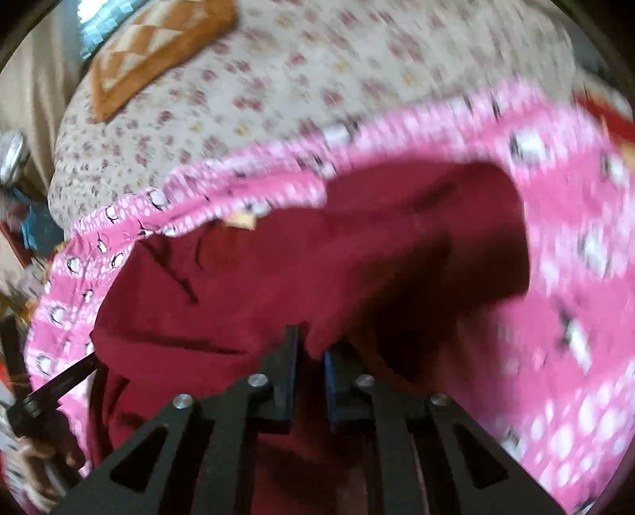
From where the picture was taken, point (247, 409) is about 0.058 m away.
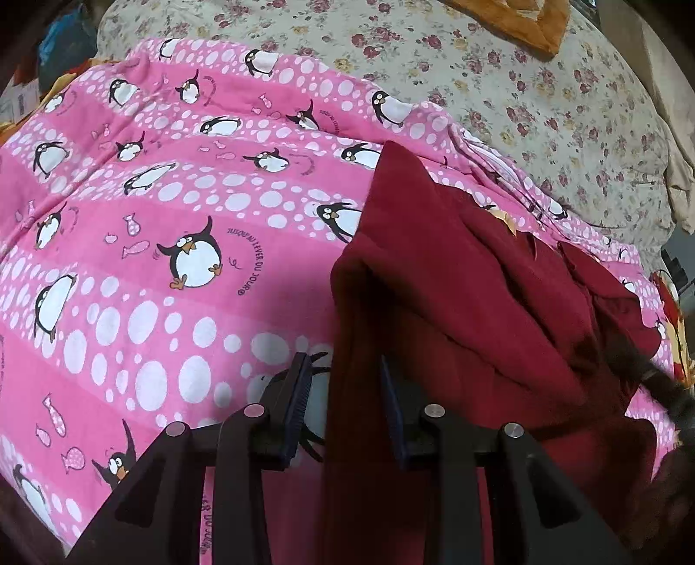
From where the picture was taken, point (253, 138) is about 0.266 m away.
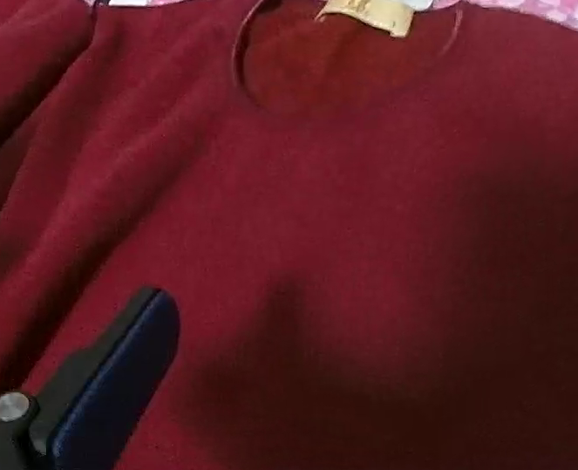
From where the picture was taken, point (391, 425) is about 0.139 m away.
